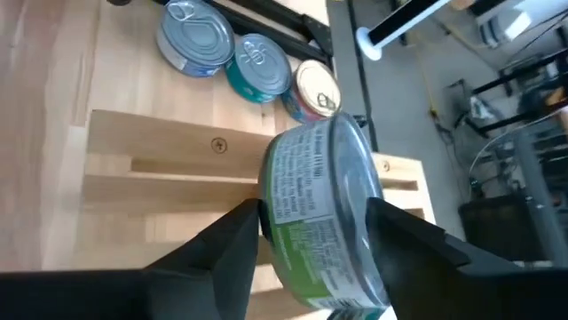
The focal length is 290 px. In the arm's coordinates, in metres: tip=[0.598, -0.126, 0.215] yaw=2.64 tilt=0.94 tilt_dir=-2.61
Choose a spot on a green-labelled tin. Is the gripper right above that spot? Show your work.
Green-labelled tin: at (319, 213)
Spot straight below the gripper: (317, 209)
Gap right in the picture ≈ -0.009 m
Gap up in the picture ≈ -0.005 m
Picture right, in the arm's axes = (cos(yaw), sin(yaw)) = (cos(2.64), sin(2.64)) = (-0.877, 0.481)
Picture up, in the arm's axes = (-sin(yaw), cos(yaw)) = (-0.481, -0.877)
Move = gap right × picture right + gap up × picture up = -0.009 × (-0.877, 0.481) + (-0.005) × (-0.481, -0.877) = (0.010, 0.000) m
New position = tip + move = (0.598, -0.126) + (0.010, 0.000) = (0.608, -0.126) m
Distance to move = √(0.010² + 0.000²) = 0.010 m
Lined up (within 0.02 m)? 0.010 < 0.02, so yes
